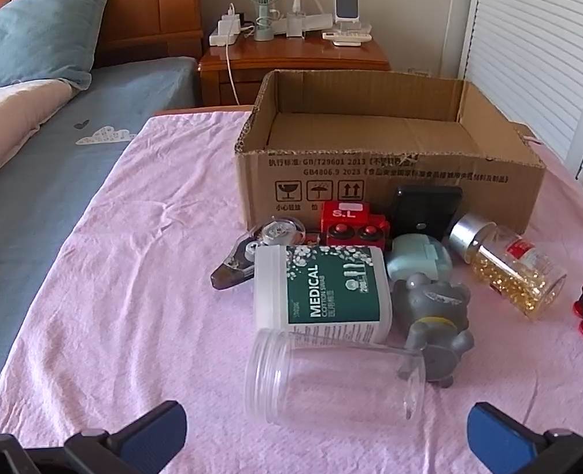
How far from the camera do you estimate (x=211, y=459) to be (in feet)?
0.698

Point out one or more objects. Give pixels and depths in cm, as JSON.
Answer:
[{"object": "pink cloth", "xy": [113, 285], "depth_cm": 32.6}]

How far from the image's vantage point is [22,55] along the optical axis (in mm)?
869

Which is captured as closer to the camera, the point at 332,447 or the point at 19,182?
the point at 332,447

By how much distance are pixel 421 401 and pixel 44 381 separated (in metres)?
0.250

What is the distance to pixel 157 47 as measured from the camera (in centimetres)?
112.4

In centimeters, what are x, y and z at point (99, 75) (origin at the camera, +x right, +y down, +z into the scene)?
(-52.9, -46.0, 105.5)

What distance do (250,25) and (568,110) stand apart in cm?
88.1

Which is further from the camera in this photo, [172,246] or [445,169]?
[172,246]

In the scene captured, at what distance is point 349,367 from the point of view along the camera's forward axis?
0.847 ft

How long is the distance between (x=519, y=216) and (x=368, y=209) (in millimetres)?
139

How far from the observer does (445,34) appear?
4.279 feet

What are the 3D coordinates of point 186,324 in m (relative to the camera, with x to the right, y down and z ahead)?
(-0.074, 0.060, 0.292)

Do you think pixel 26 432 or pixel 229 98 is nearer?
pixel 26 432

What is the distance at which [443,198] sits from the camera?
310mm

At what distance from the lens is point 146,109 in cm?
84.5

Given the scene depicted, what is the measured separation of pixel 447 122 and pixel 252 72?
62.4 cm

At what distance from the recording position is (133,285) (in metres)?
0.324
